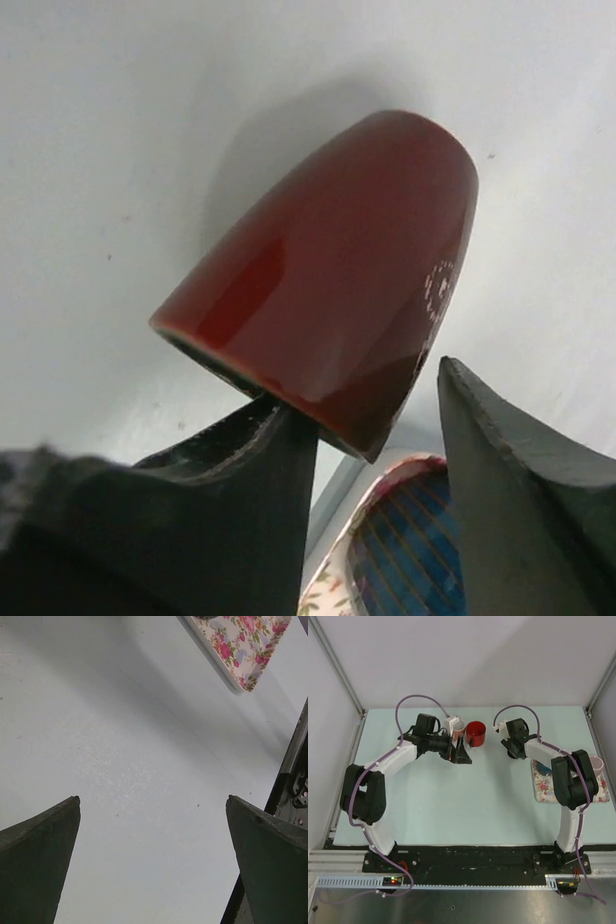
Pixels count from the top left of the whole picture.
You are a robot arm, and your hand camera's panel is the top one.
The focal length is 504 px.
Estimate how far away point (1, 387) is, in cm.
13.8
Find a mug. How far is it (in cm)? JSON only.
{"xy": [338, 270], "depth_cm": 11.4}
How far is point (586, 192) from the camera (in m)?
0.23
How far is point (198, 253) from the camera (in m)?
0.15
